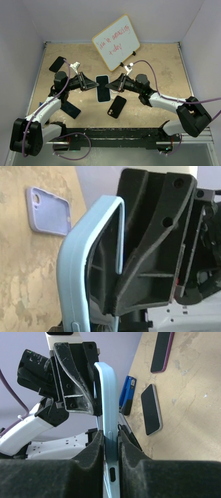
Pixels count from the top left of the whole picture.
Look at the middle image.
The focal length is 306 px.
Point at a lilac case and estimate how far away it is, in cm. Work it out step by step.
Pixel: (49, 211)
Endpoints: (47, 191), (49, 234)
Apparent span = sqrt((49 - 47)^2 + (234 - 191)^2) = 43 px
Physical span ≈ 8.2 cm
Distance from the camera = focal length * physical span / apparent span = 306 * 8.2 / 43 = 58.4 cm
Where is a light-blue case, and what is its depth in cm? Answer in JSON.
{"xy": [71, 285], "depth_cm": 11.6}
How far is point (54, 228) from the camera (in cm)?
58.4
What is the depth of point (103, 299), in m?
0.188
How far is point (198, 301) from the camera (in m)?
0.363
